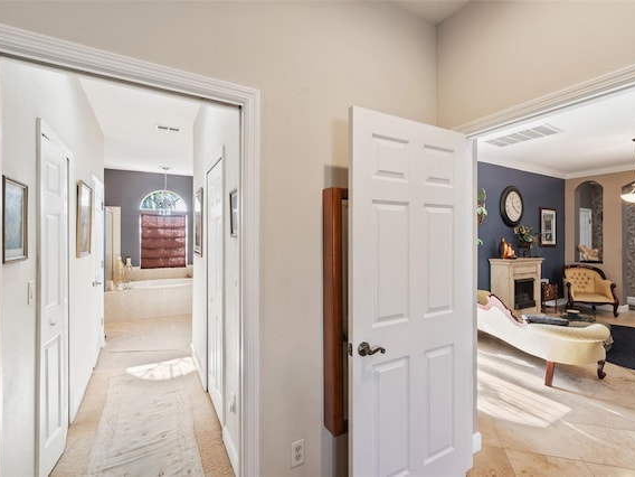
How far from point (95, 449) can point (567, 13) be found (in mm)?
3644

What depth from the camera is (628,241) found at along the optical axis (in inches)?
249

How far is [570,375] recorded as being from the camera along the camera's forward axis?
10.9 ft

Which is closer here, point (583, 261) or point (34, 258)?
point (34, 258)

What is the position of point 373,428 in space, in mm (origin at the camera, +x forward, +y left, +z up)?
(1518, -262, -876)

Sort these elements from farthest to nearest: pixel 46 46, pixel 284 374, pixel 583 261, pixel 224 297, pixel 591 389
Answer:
pixel 583 261 → pixel 591 389 → pixel 224 297 → pixel 284 374 → pixel 46 46

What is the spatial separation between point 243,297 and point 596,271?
767 centimetres

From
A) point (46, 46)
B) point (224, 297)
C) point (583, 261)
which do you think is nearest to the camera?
point (46, 46)

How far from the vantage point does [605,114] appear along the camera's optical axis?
363 centimetres

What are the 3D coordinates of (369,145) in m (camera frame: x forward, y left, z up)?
(1.50, -0.24, 0.43)

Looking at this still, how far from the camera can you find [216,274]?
282cm

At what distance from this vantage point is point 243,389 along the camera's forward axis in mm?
1481

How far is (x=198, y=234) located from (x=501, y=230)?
5012 mm

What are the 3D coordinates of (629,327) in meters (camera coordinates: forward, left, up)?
(5.03, -4.91, -1.40)

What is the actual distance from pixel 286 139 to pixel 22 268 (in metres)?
1.45

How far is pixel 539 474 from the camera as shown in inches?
78.3

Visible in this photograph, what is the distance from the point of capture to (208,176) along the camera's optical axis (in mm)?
3131

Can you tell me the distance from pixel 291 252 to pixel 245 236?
0.23 m

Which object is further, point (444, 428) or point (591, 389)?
point (591, 389)

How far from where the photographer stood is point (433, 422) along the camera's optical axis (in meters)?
1.71

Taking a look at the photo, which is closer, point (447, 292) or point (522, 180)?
point (447, 292)

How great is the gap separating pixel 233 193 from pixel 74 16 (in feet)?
3.84

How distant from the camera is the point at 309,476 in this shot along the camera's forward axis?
161cm
